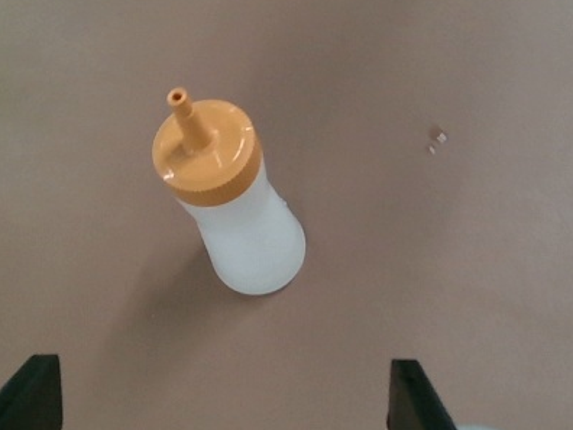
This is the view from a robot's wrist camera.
1. How far left/right must the TCP travel to sit in line with the bottle at (229, 200)? In millimetres, please. Answer in JSON. Positive means left.
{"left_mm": 8}
2. Question for the scene: gripper goes 200 millimetres ahead in its facing direction — is the bottle at (229, 200) still beyond it? Answer in JSON.
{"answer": false}
3. Please tell me how far I should go up or down in the gripper's frame to center on the bottle at (229, 200). In millimetres, please. Answer in JSON. Positive means down.
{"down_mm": -27}
